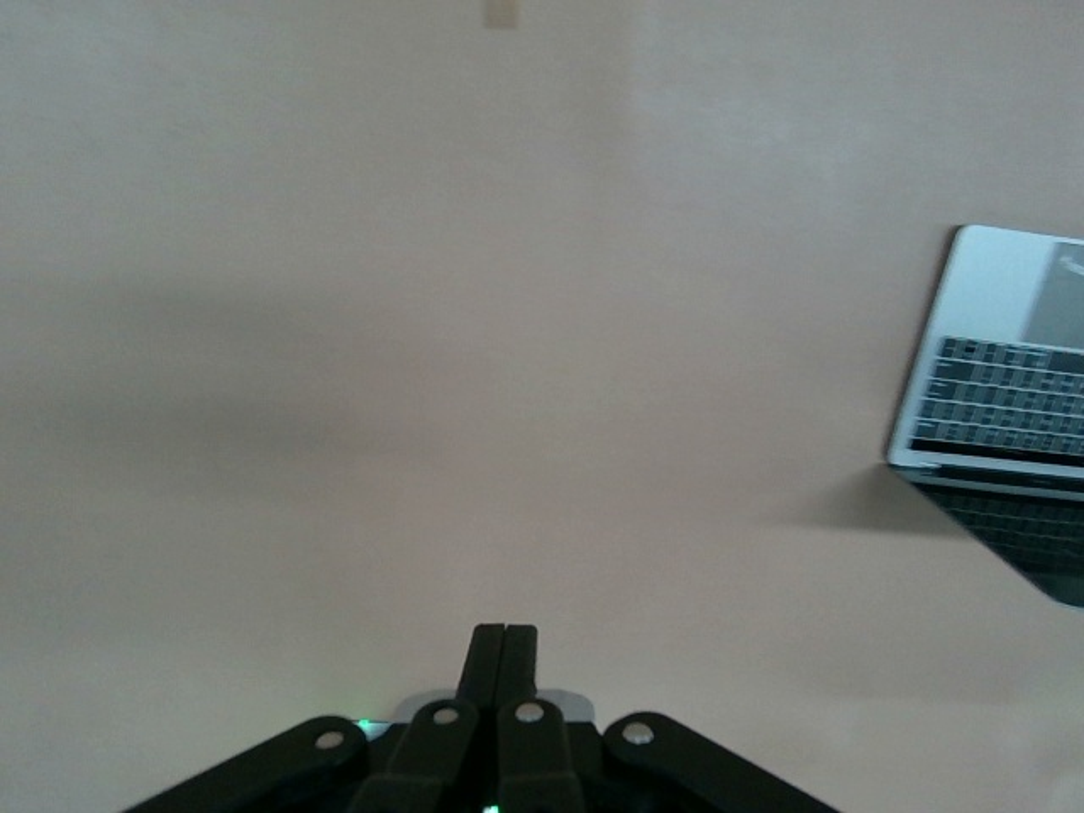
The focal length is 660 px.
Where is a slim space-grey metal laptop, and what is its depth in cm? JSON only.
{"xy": [988, 436], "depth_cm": 58.5}
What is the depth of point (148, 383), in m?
0.53
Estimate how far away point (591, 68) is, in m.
0.48
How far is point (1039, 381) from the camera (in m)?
0.57
